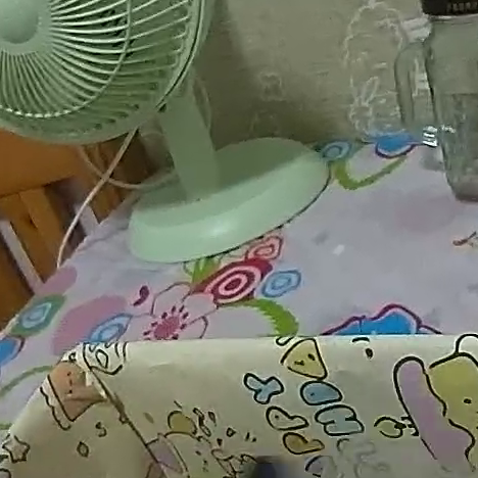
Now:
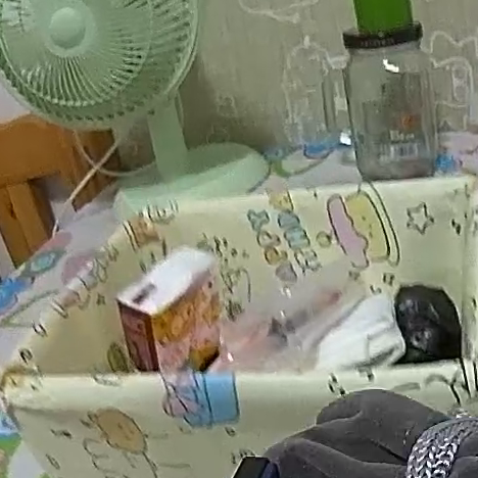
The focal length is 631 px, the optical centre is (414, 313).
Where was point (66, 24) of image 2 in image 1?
[13, 10]
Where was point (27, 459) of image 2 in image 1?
out of view
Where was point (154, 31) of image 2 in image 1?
[137, 12]
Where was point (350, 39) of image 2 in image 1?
[432, 1]
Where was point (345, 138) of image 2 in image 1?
[429, 136]
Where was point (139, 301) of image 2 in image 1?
out of view
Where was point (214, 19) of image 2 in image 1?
out of view
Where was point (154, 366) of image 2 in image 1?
out of view
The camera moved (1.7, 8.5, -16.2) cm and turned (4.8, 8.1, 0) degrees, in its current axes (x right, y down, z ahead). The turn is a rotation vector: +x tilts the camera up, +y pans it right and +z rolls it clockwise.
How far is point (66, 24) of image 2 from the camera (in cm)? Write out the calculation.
In image 1: (13, 10)
Lens distortion: too large to triangulate
Depth ~ 41.3 cm
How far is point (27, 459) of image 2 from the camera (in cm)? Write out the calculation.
In image 1: out of view, so can't triangulate
Depth ~ 31.0 cm
